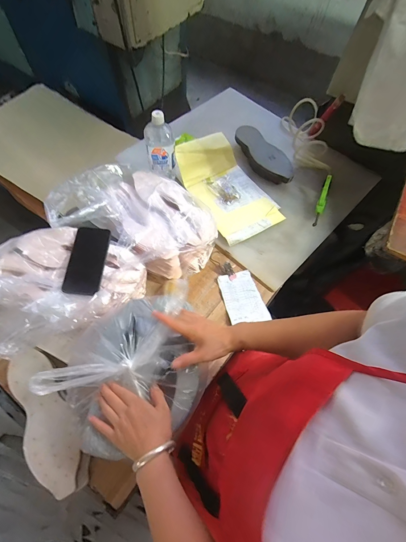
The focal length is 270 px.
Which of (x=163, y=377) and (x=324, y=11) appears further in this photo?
(x=324, y=11)

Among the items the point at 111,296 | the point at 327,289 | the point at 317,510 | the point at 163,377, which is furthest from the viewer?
the point at 327,289

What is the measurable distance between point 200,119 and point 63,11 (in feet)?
2.468

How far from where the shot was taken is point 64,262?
0.582m

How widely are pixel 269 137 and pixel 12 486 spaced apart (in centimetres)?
140.0

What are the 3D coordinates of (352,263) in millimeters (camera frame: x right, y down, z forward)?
(402, -19, 732)

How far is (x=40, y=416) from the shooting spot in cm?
51.3

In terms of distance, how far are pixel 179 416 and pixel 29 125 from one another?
5.346 feet

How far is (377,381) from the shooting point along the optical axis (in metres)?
0.231

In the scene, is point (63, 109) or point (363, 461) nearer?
point (363, 461)

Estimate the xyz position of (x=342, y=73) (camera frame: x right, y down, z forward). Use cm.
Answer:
(44.7, -62.7, 90.2)

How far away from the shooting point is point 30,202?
127.8 cm

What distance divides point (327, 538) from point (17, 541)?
89.1 centimetres

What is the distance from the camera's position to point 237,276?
2.419 ft

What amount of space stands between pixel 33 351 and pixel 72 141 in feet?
4.342

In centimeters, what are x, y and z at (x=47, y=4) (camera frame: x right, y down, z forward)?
(-66.4, -112.8, 120.0)

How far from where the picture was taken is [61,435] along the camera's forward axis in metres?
0.503

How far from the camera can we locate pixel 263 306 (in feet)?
2.291

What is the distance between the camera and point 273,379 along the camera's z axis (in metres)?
0.317

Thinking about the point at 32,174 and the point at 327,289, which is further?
the point at 32,174

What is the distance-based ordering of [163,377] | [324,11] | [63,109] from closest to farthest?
1. [163,377]
2. [63,109]
3. [324,11]

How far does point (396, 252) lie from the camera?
558 millimetres

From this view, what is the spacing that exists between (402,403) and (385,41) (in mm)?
690
